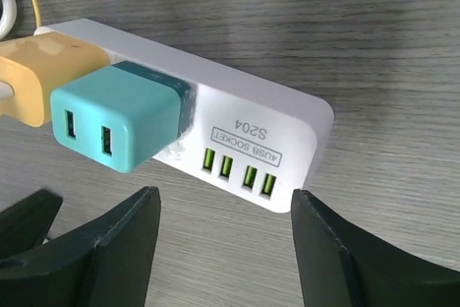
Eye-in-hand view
> To push the yellow plug at <35, 65> off the nearer of the photo's left and right edges, which side of it do I poke, right or left?
right
> Putting the teal plug at <125, 110> into the spot the yellow plug at <35, 65> currently occupies means moving it which way in the image, left or right?
left
